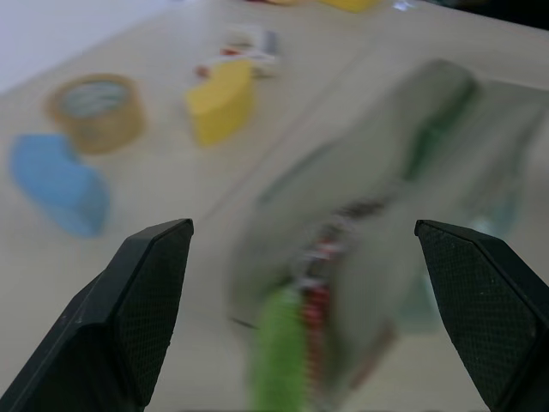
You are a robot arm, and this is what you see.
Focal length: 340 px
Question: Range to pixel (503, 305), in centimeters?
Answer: About 6.5 centimeters.

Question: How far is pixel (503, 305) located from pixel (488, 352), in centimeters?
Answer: Best guess: 1.2 centimeters.

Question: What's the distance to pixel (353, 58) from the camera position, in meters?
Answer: Roughly 0.517 meters.

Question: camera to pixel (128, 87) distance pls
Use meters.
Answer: I'd estimate 0.411 meters.

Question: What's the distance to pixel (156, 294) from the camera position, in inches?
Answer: Around 2.9 inches.

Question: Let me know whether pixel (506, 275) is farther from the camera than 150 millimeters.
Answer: no

